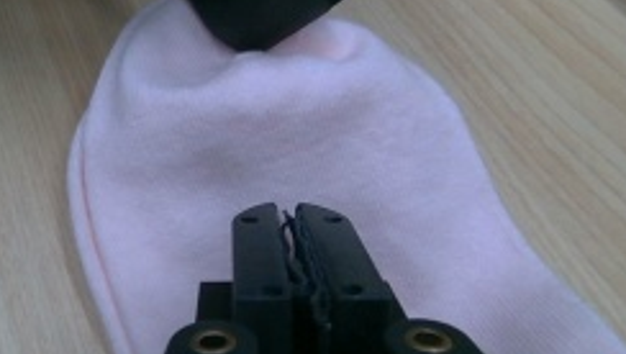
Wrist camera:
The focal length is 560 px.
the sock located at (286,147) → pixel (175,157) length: 0.021 meters
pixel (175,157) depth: 0.102 meters
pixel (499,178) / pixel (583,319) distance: 0.043 meters
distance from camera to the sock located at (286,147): 0.104 meters
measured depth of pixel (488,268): 0.106 meters
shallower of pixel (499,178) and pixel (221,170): Pixel (221,170)
